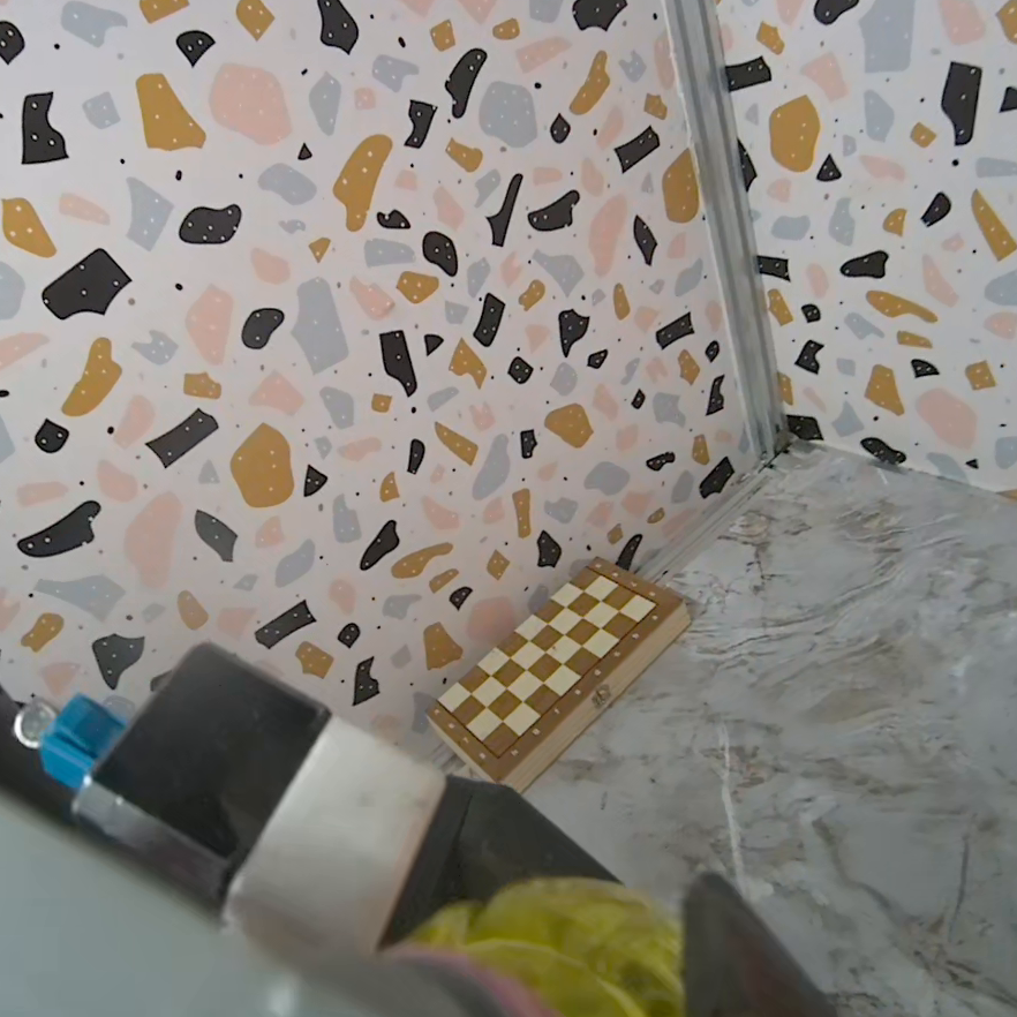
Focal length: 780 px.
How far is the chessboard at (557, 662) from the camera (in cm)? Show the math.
Real size ≈ 11.8 cm
Edge pixels: (521, 624), (602, 711)
Size in the image = √((602 − 521)² + (711 − 624)²) = 119 px
Distance from the camera = focal length × real size ÷ size in the image = 780 × 11.8 ÷ 119 = 77.3 cm
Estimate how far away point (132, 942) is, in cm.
7.9
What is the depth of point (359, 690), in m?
0.750
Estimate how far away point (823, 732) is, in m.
0.608
